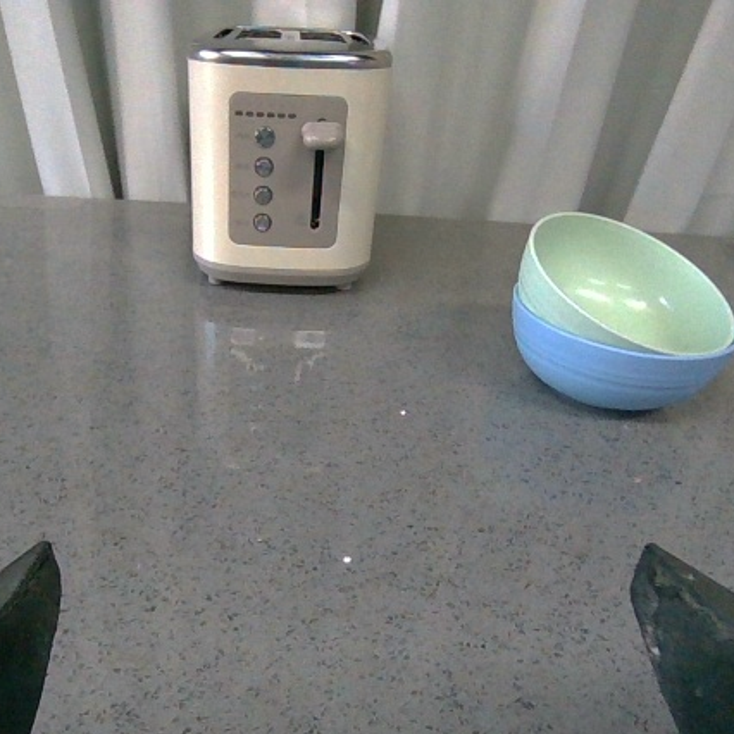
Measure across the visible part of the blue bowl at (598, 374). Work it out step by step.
Actual size ~ 11.5 cm
Opposite edges: (516, 340), (718, 375)
Apparent size = sqrt((718 - 516)**2 + (375 - 340)**2) = 205 px
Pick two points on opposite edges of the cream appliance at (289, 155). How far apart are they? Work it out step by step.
Actual size ~ 14.1 cm
Opposite edges: (192, 152), (379, 159)
Apparent size = sqrt((379 - 192)**2 + (159 - 152)**2) = 187 px
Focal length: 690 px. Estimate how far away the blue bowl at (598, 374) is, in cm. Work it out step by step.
Distance = focal length * actual size / apparent size = 690 * 11.5 / 205 = 38.7 cm
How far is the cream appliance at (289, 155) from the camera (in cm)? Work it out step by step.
Distance = focal length * actual size / apparent size = 690 * 14.1 / 187 = 52.0 cm
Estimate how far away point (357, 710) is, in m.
0.246
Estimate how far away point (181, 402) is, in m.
0.421
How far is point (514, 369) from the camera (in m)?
0.472
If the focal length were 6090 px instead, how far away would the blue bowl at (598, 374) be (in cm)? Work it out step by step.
Distance = focal length * actual size / apparent size = 6090 * 11.5 / 205 = 341.6 cm
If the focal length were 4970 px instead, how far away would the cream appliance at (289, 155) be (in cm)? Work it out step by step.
Distance = focal length * actual size / apparent size = 4970 * 14.1 / 187 = 374.7 cm
